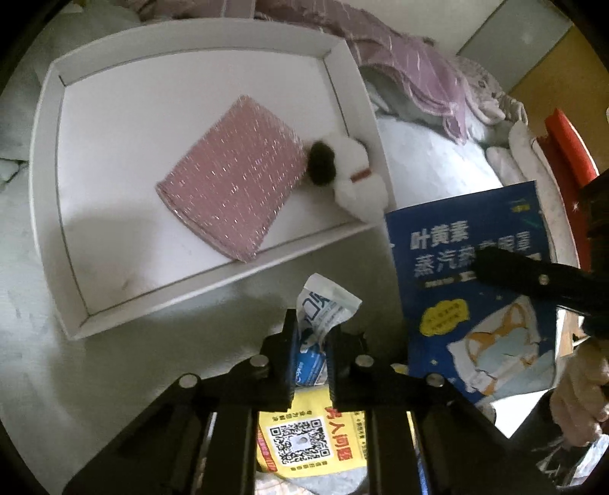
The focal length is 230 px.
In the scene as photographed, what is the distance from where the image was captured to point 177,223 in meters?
0.14

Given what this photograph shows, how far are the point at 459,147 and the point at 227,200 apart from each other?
1.949ft

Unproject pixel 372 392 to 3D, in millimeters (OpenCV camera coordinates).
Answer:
(20, 44, 64)

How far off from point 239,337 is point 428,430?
0.402ft

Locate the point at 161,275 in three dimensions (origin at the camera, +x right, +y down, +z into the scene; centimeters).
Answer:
(-9.7, 1.3, 13.1)

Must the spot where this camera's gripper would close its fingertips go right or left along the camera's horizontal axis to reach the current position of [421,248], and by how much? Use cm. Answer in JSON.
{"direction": "right", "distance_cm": 5.9}

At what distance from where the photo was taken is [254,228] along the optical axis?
0.15 meters

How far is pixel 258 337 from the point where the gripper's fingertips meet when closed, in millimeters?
41

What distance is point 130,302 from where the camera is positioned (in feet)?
0.38

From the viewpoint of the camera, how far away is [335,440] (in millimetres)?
106

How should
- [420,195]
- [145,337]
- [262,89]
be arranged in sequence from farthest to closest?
1. [420,195]
2. [262,89]
3. [145,337]

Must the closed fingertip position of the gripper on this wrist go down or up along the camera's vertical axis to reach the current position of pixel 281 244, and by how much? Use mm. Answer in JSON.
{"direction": "up", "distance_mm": 43}

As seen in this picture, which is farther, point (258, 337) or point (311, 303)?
point (258, 337)

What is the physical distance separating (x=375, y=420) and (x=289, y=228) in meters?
0.14

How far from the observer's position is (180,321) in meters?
0.13

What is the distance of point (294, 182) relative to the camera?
6.39 inches

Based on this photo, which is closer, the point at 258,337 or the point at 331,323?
the point at 331,323

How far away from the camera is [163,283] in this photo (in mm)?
131

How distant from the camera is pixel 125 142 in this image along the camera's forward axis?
0.11 metres

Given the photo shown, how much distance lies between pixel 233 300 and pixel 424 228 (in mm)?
125

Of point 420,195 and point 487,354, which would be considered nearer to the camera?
point 487,354

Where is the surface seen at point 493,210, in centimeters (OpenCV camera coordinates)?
(9.2, -2.3, 8.9)

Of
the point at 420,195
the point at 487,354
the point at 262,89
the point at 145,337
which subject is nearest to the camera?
the point at 487,354

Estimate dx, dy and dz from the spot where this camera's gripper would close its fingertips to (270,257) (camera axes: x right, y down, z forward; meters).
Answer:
(-0.024, -0.033, 0.016)

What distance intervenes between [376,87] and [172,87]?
0.826 feet

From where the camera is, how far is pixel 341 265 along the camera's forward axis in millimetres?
190

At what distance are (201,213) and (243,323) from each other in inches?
3.01
